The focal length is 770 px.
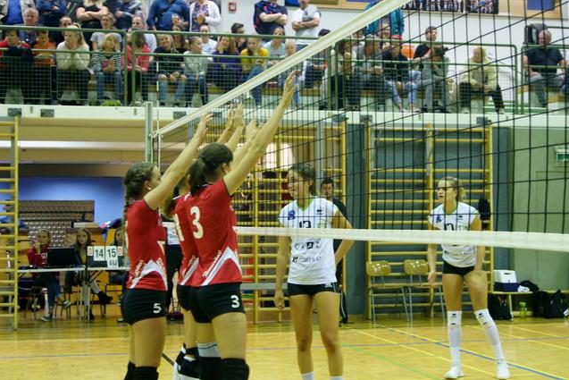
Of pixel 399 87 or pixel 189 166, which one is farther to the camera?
pixel 399 87

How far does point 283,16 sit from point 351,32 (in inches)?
422

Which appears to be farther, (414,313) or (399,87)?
(414,313)

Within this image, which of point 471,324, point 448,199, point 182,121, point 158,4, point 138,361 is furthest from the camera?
point 158,4

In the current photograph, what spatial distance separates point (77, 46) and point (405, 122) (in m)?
5.67

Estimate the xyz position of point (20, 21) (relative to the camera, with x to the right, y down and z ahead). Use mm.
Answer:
(-4876, -3114, 14175)

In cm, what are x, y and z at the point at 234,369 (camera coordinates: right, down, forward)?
(-27, 98, 420)

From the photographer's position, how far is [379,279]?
1351 centimetres

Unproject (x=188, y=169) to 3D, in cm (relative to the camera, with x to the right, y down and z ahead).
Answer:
(-60, -13, 478)

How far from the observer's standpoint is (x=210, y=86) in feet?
43.2

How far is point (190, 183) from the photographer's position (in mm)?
4618

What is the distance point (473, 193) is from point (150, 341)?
32.8ft

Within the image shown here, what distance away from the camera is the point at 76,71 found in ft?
41.7

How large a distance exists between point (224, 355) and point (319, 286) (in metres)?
1.69

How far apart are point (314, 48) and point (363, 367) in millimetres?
4104

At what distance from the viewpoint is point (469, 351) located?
31.1 feet

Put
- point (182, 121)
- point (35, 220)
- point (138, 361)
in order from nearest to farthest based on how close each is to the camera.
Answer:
point (138, 361)
point (182, 121)
point (35, 220)

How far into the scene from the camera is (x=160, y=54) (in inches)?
498

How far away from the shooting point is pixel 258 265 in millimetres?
12922

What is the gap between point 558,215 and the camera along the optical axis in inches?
519

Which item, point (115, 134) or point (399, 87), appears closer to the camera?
point (399, 87)

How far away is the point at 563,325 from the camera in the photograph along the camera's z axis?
12.2m

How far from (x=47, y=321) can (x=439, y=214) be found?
852 centimetres
